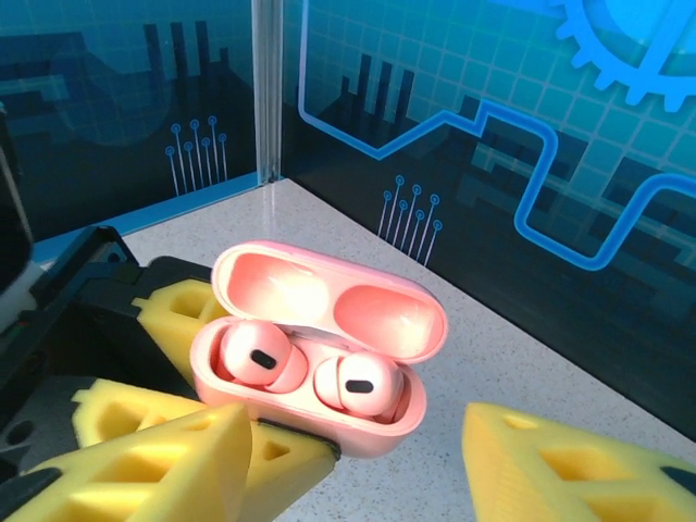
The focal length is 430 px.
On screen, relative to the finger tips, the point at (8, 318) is higher.
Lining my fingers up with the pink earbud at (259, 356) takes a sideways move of 23 mm left.
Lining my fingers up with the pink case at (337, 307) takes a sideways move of 5 mm left.
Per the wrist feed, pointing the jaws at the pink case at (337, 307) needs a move up.
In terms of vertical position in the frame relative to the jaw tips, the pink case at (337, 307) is further up.
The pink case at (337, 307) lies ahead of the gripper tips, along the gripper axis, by 25 mm.
